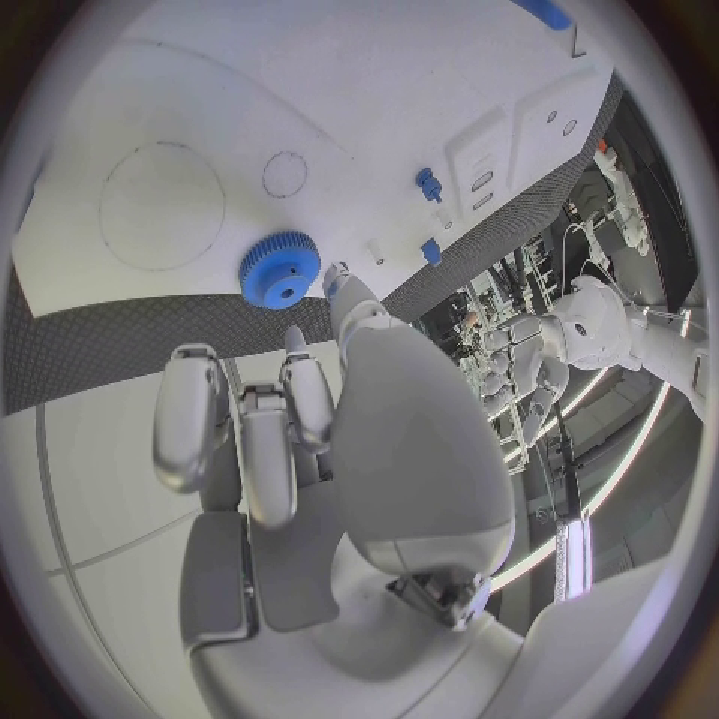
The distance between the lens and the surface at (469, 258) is 36.9 cm.
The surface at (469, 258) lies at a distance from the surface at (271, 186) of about 41.7 cm.
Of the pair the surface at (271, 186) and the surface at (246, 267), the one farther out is the surface at (246, 267).
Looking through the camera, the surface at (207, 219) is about 8.1 cm away.
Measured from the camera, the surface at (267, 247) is 11.4 cm away.
